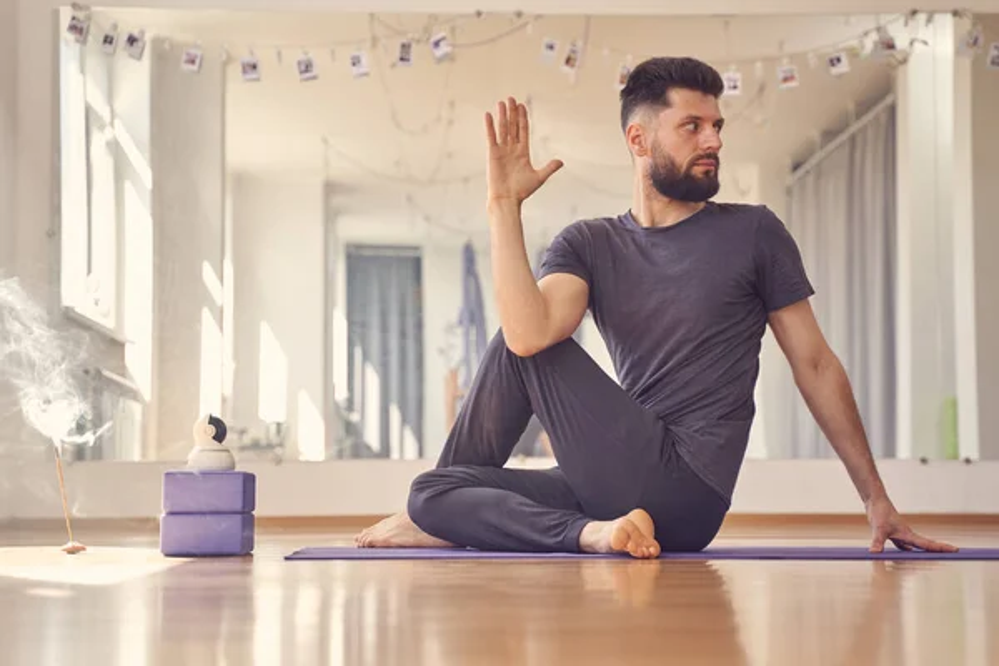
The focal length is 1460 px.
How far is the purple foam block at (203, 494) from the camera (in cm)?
288.7
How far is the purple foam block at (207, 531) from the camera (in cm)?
290.0
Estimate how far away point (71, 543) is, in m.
3.15
